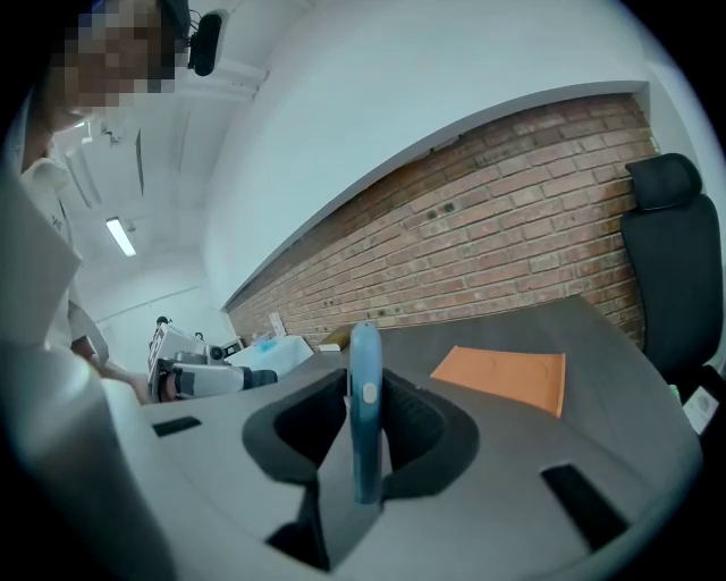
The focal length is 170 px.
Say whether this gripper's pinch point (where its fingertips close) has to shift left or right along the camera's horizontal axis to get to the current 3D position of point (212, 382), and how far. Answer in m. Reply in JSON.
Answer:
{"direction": "left", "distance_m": 0.102}

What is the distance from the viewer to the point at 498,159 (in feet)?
1.331

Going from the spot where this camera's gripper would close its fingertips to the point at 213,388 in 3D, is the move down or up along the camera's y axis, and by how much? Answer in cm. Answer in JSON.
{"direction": "down", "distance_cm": 2.1}

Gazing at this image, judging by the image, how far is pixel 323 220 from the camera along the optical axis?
91.7 centimetres

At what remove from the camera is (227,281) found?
6.408ft

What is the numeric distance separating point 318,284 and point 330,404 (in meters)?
1.061

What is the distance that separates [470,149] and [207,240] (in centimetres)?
351.3

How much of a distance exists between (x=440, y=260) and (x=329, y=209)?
551mm

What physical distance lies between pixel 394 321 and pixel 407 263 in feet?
1.000

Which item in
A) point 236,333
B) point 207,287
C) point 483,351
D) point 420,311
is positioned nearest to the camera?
point 483,351

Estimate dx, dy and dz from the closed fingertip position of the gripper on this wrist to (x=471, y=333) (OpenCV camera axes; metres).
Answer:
(0.390, 0.105, 0.418)

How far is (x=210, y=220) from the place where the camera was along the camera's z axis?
190.1 centimetres

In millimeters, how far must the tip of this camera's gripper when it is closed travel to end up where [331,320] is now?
1056

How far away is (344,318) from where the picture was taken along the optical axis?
105.0 cm

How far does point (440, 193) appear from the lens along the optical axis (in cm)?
56.1

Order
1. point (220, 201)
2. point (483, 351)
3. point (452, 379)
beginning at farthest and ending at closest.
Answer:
point (220, 201)
point (483, 351)
point (452, 379)

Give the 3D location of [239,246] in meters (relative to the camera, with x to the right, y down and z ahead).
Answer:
(-1.143, -0.385, 1.393)

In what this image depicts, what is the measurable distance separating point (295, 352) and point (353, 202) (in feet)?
3.922

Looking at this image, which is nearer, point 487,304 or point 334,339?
point 487,304

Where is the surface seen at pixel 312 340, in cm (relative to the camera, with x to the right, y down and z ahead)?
(-40.2, 44.3, 135.1)

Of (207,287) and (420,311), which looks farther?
(207,287)

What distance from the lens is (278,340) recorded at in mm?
1474

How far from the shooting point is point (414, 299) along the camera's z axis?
750mm

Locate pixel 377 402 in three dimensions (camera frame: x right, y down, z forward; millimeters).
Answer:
(9, 65, 85)

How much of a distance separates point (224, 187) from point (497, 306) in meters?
2.381

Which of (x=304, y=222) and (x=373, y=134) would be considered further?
(x=304, y=222)

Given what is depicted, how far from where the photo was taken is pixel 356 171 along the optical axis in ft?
1.916
